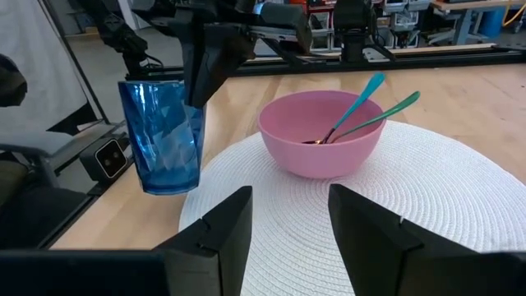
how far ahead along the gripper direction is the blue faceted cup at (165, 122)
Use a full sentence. For the fingertips to be even with the blue faceted cup at (165, 122), the arm must advance 151 millimeters.
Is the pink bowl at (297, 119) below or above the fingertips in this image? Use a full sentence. The pink bowl at (297, 119) appears above the fingertips in the image.
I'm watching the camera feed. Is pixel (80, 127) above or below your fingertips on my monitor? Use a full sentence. In the picture, pixel (80, 127) is above the fingertips.
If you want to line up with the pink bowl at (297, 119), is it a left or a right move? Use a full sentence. In the photo, the pink bowl at (297, 119) is found to the right of the gripper.
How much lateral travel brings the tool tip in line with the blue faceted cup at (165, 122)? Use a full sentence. The left-right offset of the blue faceted cup at (165, 122) with respect to the end effector is 105 millimeters to the left.
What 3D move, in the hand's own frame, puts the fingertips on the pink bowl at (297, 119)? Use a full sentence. Using the gripper's own axes, the move from the fingertips to the pink bowl at (297, 119) is 36 millimeters to the right, 37 millimeters down and 273 millimeters forward.
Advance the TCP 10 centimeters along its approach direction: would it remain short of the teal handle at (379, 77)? Yes
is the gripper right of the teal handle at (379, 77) No
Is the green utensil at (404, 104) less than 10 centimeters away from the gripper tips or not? No
